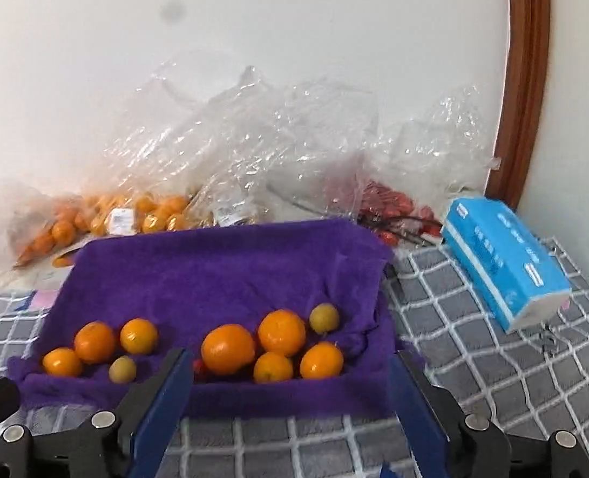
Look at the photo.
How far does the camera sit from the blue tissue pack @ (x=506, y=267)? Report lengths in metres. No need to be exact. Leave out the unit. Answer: 0.27
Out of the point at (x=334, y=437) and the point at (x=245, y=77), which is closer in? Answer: point at (x=334, y=437)
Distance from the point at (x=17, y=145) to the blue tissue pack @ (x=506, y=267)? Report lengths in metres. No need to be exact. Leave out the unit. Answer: 0.74
